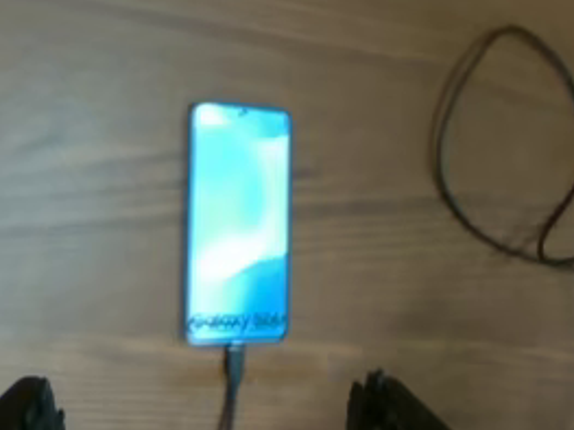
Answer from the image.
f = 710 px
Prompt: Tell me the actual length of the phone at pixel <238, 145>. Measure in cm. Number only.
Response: 15.6

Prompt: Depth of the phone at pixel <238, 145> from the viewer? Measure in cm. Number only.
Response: 47.7

